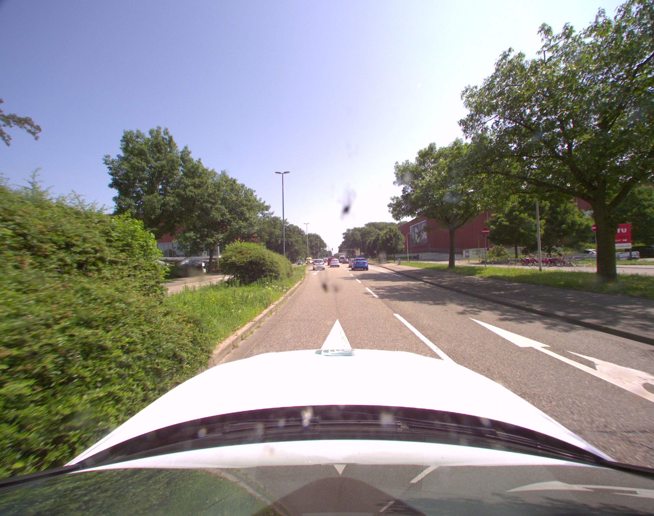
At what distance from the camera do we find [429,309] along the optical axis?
7.05m

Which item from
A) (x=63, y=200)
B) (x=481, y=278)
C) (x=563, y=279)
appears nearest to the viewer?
(x=63, y=200)

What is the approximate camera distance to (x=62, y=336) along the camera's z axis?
67.5 inches

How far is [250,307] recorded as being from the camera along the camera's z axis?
20.7 feet

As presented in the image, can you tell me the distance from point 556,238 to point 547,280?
95.5 ft

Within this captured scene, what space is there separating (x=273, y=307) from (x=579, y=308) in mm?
7967

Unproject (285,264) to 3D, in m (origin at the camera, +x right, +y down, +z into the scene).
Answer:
(-2.72, 0.44, 14.48)

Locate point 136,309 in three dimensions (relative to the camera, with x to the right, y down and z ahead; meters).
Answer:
(-1.92, 0.51, 2.41)

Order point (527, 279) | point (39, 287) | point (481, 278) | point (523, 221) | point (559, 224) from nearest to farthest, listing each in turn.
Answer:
point (39, 287) < point (527, 279) < point (481, 278) < point (523, 221) < point (559, 224)

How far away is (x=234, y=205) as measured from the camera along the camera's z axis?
3548 cm

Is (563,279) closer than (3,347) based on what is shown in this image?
No

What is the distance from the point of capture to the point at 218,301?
5.46 meters

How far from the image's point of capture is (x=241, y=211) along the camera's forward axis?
118ft

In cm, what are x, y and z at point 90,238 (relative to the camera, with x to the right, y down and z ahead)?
(-286, -21, 290)

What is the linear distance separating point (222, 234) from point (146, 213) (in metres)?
13.9

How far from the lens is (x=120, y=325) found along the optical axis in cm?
216

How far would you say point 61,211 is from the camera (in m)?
2.97

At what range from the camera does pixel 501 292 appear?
8.83 metres

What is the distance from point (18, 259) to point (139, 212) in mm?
21940

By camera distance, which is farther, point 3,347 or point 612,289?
point 612,289

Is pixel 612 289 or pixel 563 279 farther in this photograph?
pixel 563 279

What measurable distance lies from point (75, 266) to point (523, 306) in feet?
30.2

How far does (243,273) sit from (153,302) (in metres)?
8.52
